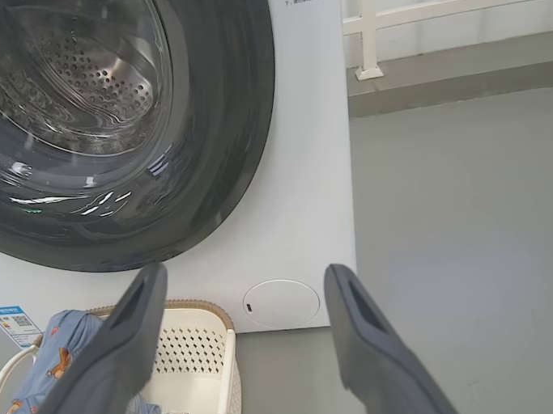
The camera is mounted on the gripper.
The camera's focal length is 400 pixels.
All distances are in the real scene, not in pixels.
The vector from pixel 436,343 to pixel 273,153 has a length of 357 mm.
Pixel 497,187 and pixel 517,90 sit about 465 mm from each other.
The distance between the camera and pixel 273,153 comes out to 421 mm.
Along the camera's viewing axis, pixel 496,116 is 1037 mm out.
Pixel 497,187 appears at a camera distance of 817 mm.
